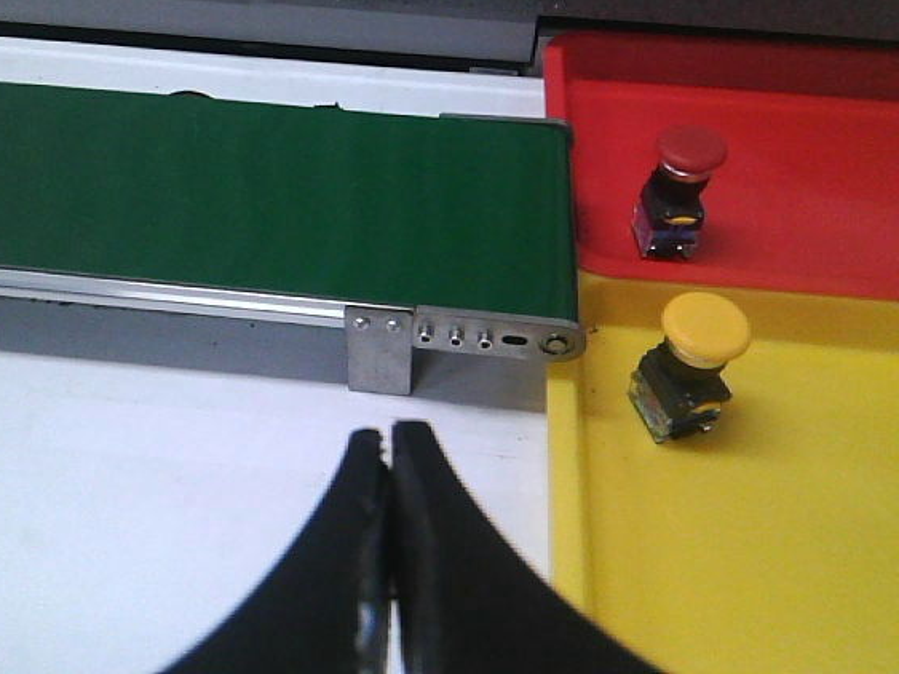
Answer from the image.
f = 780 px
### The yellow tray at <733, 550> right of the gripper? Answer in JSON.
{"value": true}

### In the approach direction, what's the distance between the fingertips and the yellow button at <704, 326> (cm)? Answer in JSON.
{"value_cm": 22.1}

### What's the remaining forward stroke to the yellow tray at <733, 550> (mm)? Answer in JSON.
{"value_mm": 194}

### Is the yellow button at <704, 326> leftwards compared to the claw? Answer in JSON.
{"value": false}

